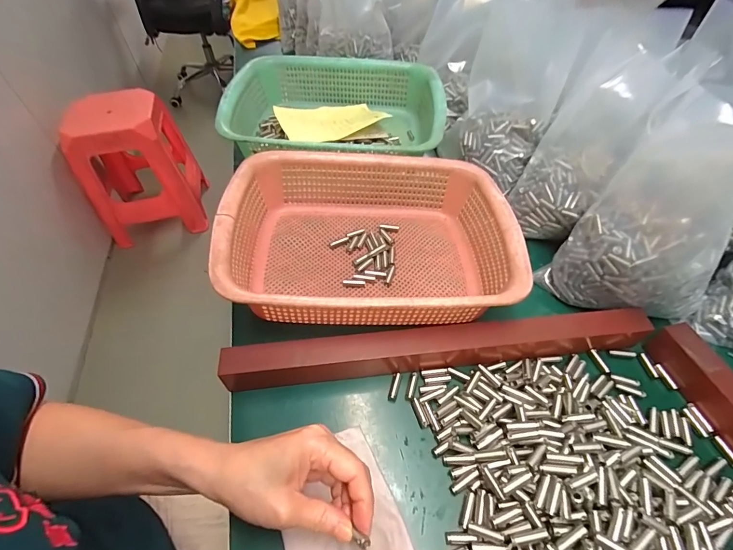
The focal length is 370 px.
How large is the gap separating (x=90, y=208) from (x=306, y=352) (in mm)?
1407

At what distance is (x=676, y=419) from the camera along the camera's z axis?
1.053 feet

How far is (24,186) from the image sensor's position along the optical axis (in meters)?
1.24

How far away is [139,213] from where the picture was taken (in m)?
1.36

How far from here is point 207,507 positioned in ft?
1.31

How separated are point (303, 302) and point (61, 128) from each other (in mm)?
1298

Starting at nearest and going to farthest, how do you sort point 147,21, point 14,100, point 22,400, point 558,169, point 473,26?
point 22,400 < point 558,169 < point 473,26 < point 14,100 < point 147,21

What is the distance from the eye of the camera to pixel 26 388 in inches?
11.05

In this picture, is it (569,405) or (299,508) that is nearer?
(299,508)

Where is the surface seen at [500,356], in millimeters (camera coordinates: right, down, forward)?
(131, 80, 358)

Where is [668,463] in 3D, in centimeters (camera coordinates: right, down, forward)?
(24.8, 15.5, 30.1)

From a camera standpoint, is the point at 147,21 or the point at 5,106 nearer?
the point at 5,106

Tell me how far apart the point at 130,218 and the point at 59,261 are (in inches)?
12.33

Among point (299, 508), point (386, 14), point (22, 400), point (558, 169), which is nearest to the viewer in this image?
point (299, 508)

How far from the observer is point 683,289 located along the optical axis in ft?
1.10

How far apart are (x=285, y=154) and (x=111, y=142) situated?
3.419 ft

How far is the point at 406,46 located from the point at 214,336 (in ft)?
4.28

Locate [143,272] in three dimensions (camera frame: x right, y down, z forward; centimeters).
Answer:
(-88.0, -1.0, 144.3)

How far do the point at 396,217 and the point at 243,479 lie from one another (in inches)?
13.41

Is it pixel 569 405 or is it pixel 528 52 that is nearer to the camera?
pixel 569 405

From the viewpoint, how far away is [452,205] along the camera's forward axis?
1.567ft

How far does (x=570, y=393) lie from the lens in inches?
12.70

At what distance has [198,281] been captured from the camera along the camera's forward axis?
4.808ft
